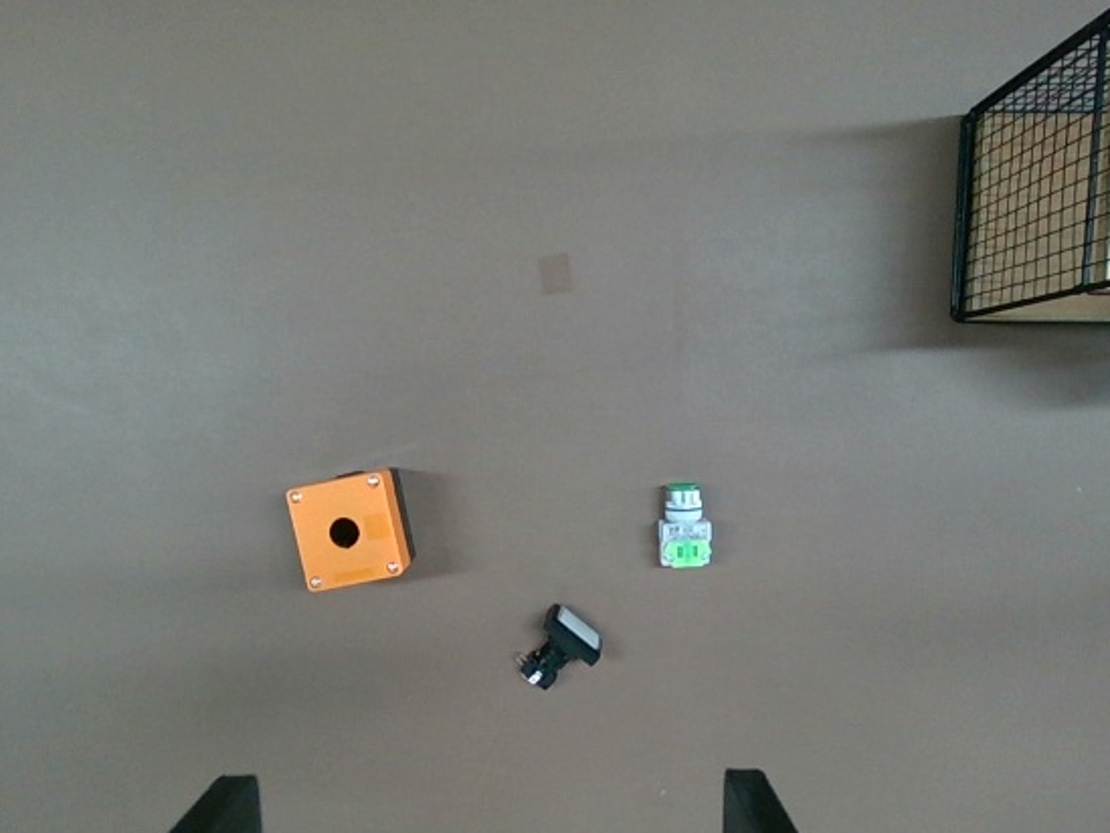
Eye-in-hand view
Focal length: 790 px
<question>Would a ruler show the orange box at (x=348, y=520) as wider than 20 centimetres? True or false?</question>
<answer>False</answer>
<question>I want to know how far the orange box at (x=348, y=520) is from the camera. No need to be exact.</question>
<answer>57 centimetres</answer>
